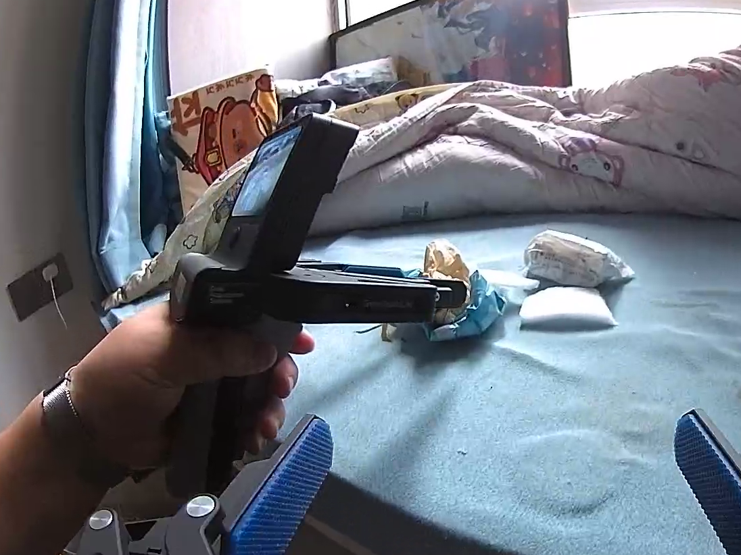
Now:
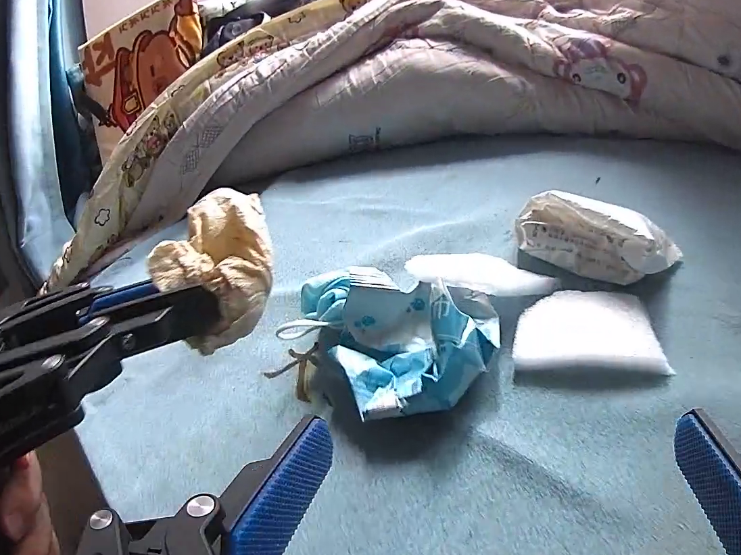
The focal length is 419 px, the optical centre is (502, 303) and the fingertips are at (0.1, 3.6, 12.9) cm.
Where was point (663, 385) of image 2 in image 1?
[610, 329]
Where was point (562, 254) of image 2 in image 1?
[553, 270]
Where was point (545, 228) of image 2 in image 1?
[543, 253]
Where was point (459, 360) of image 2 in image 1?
[486, 303]
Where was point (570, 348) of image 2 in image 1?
[552, 311]
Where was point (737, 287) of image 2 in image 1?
[671, 287]
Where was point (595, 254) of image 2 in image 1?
[574, 269]
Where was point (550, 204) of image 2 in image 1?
[546, 239]
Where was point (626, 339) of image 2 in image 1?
[587, 306]
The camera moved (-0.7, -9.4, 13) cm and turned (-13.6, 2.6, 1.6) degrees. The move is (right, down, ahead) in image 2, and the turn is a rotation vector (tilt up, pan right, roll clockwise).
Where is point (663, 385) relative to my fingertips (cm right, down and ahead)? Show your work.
Match in image 1: (610, 329)
Lens distortion: small
With the camera's turn undone = (610, 329) rotated by (13.6, -2.6, -1.6) degrees = (591, 226)
Shift in y = 226 - 385 = -159 px
Pixels from centre = 226 - 303 = -77 px
Depth = (focal length * move down - pixels from centre * move ahead) / shift = (419 * (-9.4) - (-77) * 13) / (-159) = (-3938.6 - (-1001)) / (-159) = -2937.6 / (-159) = 18.5 cm
Right of the camera ≈ 7.6 cm
Down from the camera ≈ 3.9 cm
From the fingertips = (right, down, depth) - fingertips = (7.6, 3.9, 18.5) - (0.1, 3.6, 12.9) = (7.5, 0.3, 5.6) cm
Would the fingertips close on that exact spot? no
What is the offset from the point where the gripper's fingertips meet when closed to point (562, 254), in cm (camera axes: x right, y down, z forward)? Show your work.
Match in image 1: (553, 270)
Lens distortion: small
With the camera's turn undone = (553, 270) rotated by (13.6, -2.6, -1.6) degrees = (533, 165)
Shift in y = 165 - 254 = -89 px
Pixels from centre = 165 - 303 = -138 px
Depth = (focal length * move down - pixels from centre * move ahead) / shift = (419 * (-9.4) - (-138) * 13) / (-89) = (-3938.6 - (-1794)) / (-89) = -2144.6 / (-89) = 24.1 cm
Right of the camera = (x - centre x) * depth / focal length = (562 - 502) * 24.1 / 419 = 3.5 cm
Down from the camera = (y - centre y) * depth / focal length = (254 - 303) * 24.1 / 419 = -2.8 cm
From the fingertips = (right, down, depth) - fingertips = (3.5, -2.8, 24.1) - (0.1, 3.6, 12.9) = (3.4, -6.4, 11.2) cm
Would the fingertips close on that exact spot? no
